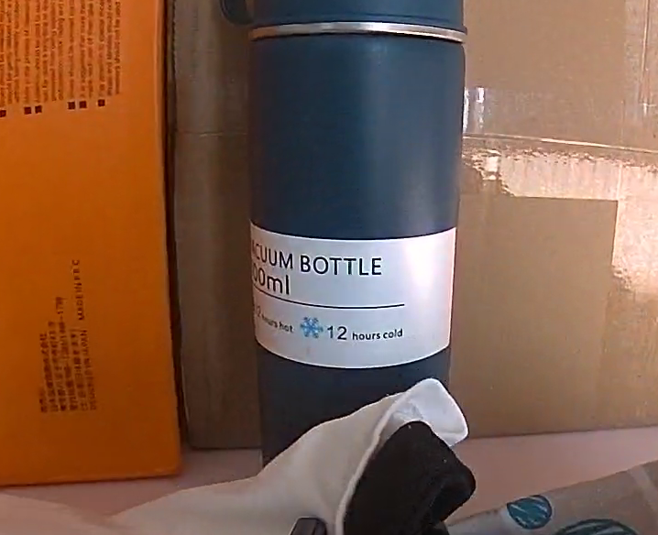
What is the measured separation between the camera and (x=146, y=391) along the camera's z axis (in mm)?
266

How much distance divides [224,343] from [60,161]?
98 millimetres

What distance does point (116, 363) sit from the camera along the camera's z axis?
26.1 centimetres

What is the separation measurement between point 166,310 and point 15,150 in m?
0.086

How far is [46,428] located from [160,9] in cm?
17.1

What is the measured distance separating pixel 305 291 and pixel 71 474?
5.70 inches

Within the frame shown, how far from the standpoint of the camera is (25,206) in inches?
9.51

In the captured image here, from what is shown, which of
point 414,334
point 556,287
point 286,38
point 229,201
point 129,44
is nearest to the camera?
point 286,38

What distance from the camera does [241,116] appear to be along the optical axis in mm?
252

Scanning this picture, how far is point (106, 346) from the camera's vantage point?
0.850 ft

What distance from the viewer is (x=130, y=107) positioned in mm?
240

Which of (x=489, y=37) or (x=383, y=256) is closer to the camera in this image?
(x=383, y=256)

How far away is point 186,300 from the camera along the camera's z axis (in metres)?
0.268

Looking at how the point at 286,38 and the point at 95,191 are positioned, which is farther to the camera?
the point at 95,191

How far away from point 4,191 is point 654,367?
0.303 m

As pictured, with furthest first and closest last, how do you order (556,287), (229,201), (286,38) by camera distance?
(556,287) > (229,201) > (286,38)

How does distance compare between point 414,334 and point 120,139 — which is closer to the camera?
point 414,334

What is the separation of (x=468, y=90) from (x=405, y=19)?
0.089 m

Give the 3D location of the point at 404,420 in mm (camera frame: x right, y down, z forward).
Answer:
(16, 32, 141)

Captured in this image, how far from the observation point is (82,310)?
25.5cm

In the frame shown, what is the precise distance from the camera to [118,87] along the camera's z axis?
0.238m

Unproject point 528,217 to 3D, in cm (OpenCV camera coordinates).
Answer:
(8.3, -2.2, 28.0)

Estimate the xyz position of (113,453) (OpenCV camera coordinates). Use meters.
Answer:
(-0.091, 0.075, 0.268)
